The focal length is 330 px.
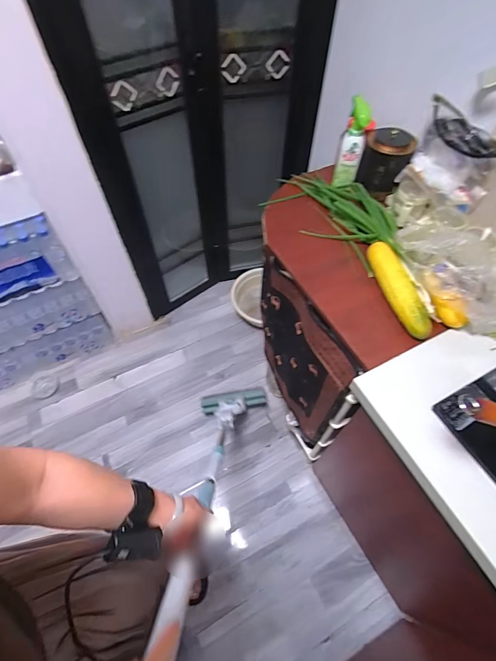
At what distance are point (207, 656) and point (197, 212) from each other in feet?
5.18

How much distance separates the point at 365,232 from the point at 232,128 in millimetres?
742

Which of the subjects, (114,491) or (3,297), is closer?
(114,491)

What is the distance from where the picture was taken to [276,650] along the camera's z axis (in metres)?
1.01

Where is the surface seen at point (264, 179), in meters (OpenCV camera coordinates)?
(0.080, -0.718, 1.581)

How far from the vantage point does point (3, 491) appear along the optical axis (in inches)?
11.37

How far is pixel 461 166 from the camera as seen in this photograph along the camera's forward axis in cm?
77.8

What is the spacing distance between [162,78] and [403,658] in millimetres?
1708

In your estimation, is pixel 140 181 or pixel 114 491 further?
pixel 140 181

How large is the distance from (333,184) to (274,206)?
0.645 feet

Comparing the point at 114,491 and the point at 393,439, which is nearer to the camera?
the point at 114,491

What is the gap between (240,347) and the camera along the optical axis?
5.139ft

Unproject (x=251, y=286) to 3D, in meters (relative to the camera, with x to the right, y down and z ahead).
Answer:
(0.018, -0.221, 1.684)

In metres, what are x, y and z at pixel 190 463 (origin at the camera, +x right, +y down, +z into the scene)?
(-0.222, 0.517, 1.293)

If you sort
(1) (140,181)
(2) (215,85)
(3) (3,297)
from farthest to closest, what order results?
(1) (140,181), (3) (3,297), (2) (215,85)

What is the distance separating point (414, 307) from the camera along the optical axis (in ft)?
2.31

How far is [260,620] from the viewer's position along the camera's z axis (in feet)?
3.45

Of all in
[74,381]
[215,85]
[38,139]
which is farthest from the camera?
[74,381]

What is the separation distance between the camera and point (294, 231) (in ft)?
2.94

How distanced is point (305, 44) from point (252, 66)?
213mm

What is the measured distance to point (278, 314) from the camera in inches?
39.29

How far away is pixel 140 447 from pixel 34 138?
1084mm

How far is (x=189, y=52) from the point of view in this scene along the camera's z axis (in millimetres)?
951
